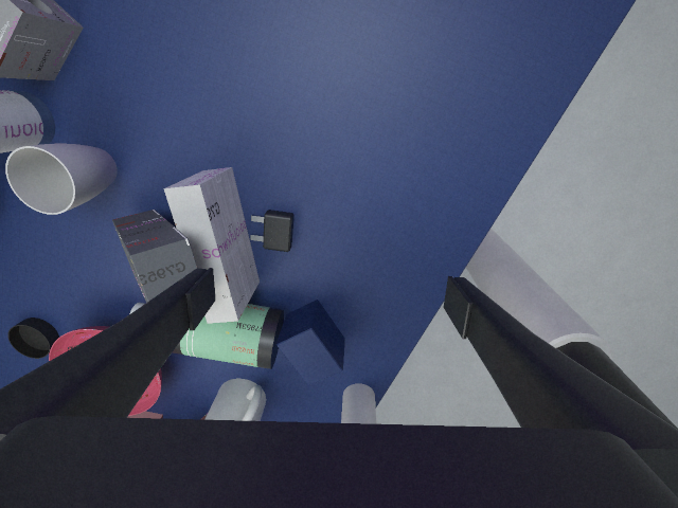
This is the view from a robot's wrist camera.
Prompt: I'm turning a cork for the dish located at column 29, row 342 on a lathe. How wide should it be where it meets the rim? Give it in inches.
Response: 2.0

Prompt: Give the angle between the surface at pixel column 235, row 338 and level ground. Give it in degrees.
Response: 28

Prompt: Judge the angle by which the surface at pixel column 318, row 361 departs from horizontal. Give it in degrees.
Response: 0

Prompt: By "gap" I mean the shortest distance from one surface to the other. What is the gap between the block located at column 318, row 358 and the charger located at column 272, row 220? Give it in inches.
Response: 2.8

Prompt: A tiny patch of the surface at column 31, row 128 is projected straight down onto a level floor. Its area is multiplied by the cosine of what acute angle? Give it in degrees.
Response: 90

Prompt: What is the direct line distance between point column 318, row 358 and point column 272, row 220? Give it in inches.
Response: 6.1

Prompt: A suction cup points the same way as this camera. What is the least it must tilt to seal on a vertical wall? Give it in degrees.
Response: 66

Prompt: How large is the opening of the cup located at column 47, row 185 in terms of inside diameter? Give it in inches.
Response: 2.2

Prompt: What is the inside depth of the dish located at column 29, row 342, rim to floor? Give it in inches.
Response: 0.6

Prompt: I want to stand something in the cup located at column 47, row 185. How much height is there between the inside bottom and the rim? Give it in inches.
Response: 2.7

